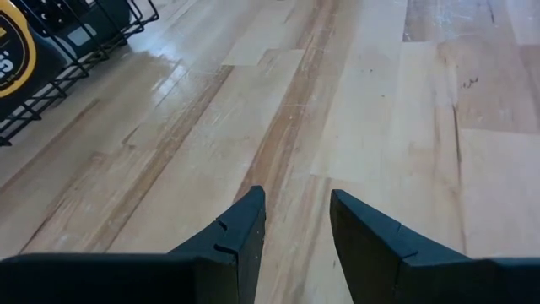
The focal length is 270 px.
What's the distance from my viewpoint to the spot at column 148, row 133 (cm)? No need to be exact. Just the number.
25
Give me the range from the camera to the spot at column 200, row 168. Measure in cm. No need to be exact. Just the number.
21
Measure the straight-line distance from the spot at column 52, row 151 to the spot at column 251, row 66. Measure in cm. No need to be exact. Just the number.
21
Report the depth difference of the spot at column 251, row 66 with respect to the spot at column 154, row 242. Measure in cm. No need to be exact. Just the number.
11
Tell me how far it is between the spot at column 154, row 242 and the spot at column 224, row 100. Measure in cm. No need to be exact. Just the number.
14
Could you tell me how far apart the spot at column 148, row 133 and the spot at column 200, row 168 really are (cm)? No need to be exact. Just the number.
7
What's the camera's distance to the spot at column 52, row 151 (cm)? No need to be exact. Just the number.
26
